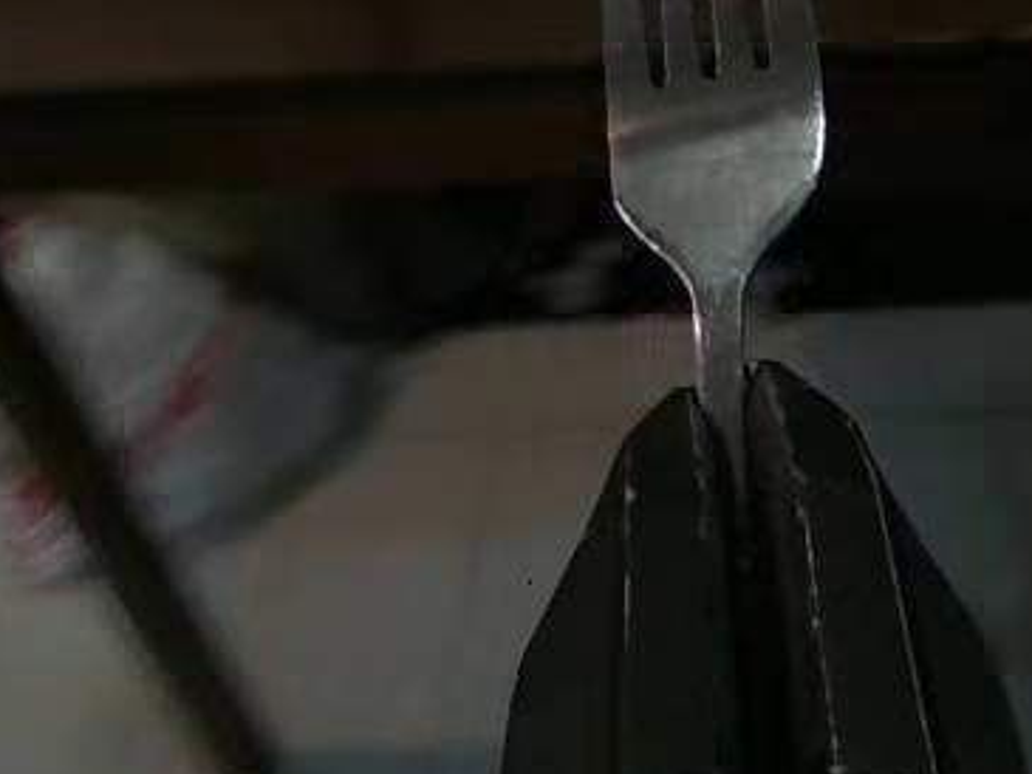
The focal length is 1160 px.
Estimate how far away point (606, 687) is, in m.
0.071
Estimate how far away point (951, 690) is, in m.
0.072
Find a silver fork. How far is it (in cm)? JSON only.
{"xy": [713, 134], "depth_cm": 11.9}
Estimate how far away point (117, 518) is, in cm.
80.0
